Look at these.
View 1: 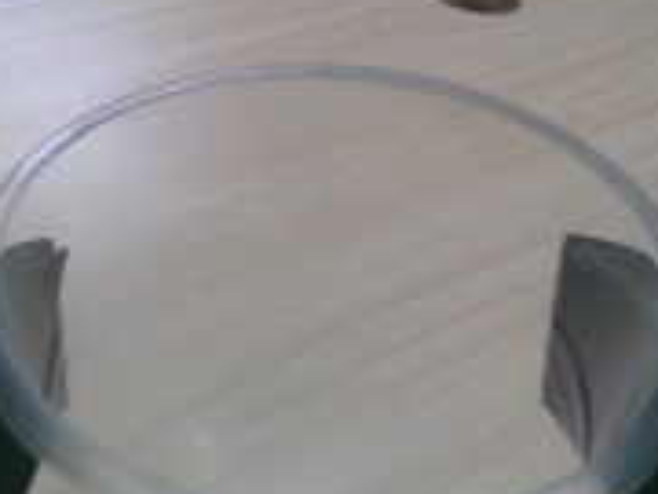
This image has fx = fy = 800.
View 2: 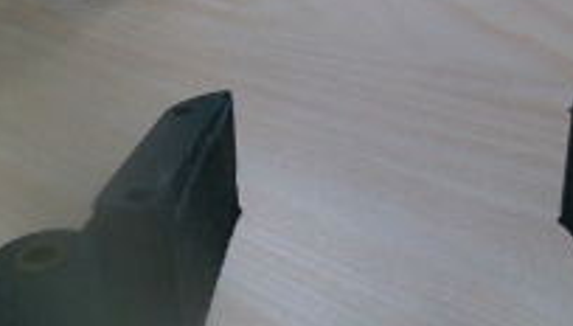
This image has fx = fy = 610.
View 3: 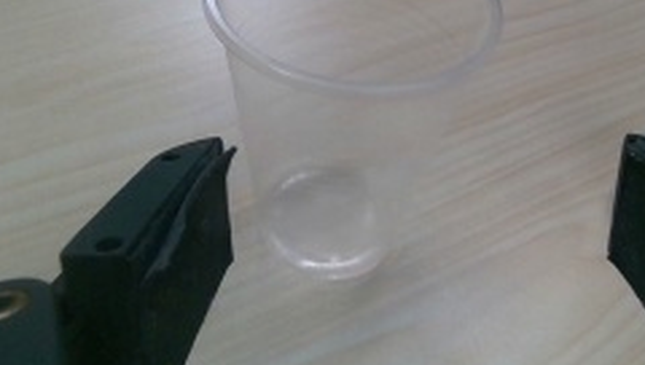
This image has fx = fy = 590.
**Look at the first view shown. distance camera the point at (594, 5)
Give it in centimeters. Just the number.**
41.7

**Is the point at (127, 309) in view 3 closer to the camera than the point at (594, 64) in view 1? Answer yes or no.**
yes

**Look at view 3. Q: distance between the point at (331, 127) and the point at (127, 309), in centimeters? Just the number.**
6.7

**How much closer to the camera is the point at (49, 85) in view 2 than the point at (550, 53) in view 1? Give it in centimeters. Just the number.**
13.9

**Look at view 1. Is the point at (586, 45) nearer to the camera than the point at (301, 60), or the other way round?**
point at (301, 60)

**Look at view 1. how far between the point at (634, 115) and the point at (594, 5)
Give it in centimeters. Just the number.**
10.4

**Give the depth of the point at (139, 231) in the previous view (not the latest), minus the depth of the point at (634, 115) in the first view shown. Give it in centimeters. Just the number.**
-26.7

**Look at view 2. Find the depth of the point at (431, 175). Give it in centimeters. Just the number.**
17.0

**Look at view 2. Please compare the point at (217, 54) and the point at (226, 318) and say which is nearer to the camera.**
point at (226, 318)

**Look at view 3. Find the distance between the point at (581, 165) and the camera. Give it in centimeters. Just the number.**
23.2

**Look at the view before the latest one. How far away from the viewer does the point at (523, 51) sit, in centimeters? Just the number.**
18.4

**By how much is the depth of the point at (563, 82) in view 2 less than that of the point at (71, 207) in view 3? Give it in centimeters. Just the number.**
2.9

